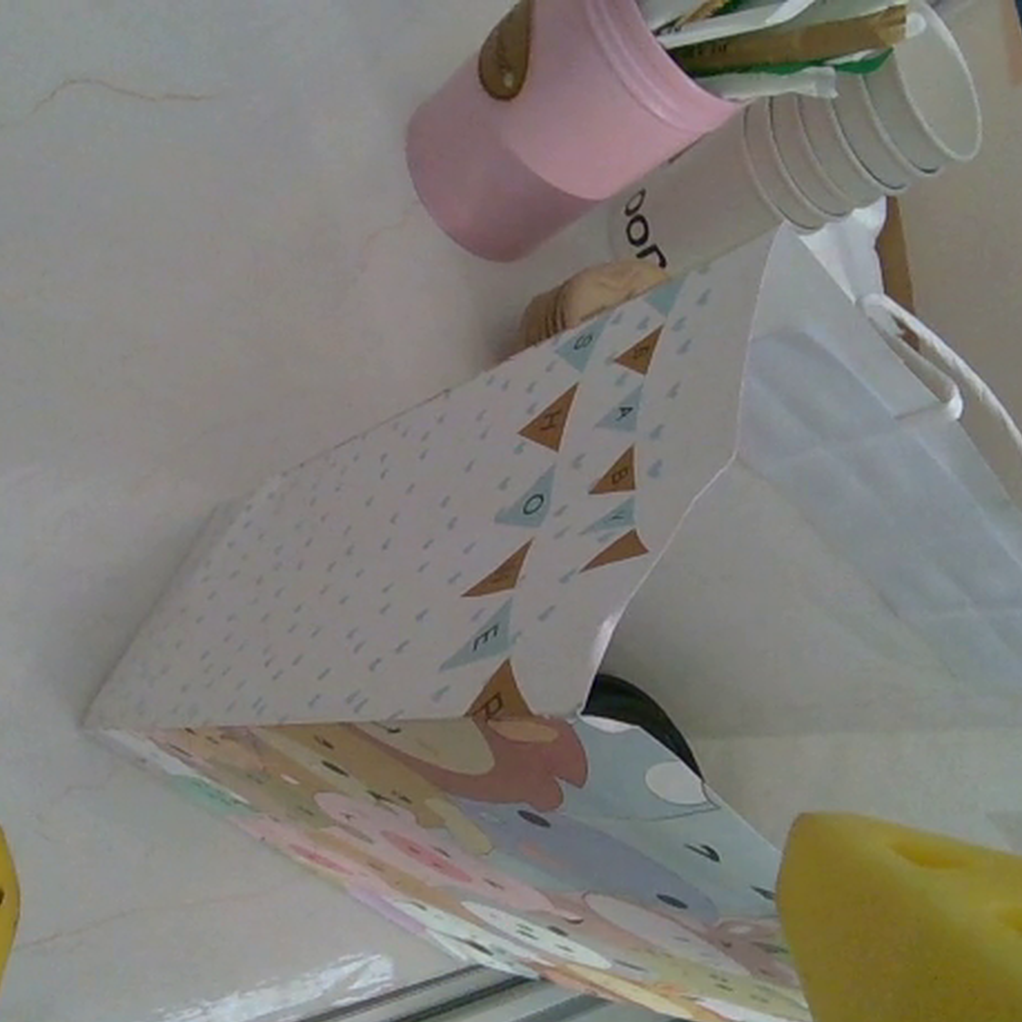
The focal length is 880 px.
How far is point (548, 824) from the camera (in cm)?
15.2
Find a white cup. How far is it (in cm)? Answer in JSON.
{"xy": [922, 87], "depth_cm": 42.5}
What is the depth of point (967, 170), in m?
0.777
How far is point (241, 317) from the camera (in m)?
0.408
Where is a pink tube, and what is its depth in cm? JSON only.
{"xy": [600, 110], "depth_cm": 39.8}
